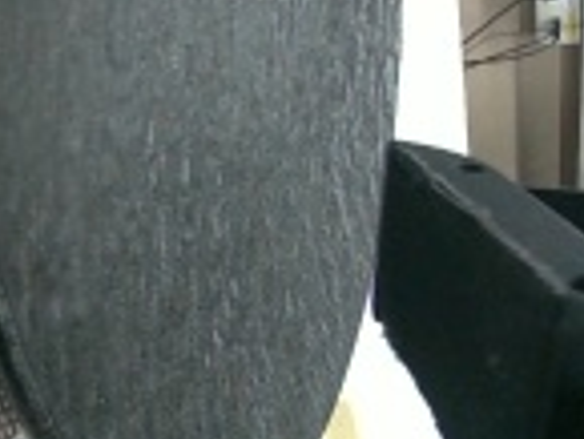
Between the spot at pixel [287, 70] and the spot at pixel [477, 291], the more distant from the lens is the spot at pixel [287, 70].
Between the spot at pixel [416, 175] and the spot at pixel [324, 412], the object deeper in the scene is the spot at pixel [324, 412].
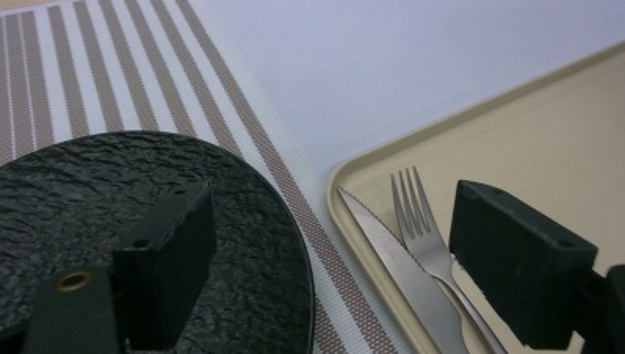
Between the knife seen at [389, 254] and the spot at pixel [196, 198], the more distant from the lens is the knife seen at [389, 254].
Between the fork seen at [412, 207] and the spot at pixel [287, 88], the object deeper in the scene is the spot at pixel [287, 88].
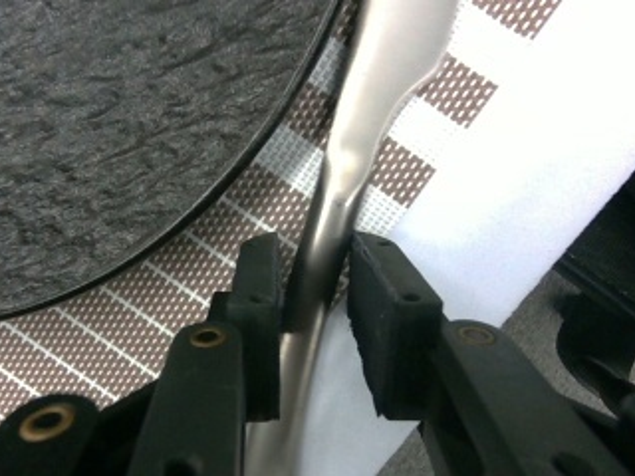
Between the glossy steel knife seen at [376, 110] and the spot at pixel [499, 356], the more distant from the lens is the glossy steel knife seen at [376, 110].
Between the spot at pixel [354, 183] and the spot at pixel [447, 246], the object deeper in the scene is the spot at pixel [447, 246].
